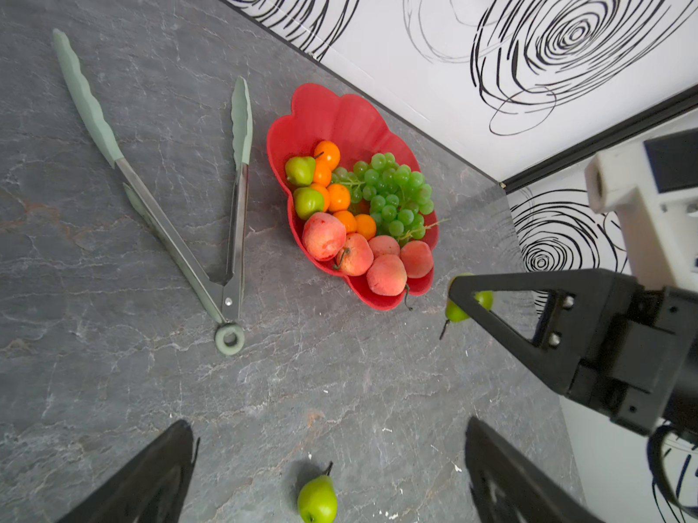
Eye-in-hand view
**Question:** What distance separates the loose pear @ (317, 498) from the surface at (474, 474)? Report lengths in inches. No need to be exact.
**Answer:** Straight line: 8 in.

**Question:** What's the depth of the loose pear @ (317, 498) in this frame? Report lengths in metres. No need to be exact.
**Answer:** 0.23 m.

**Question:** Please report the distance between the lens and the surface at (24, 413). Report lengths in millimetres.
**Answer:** The camera is 156 mm from the surface at (24, 413).

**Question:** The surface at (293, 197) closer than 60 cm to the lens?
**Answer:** yep

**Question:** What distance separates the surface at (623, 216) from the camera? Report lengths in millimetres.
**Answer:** Close to 192 mm.

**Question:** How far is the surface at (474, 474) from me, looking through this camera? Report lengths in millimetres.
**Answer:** Estimated at 89 mm.

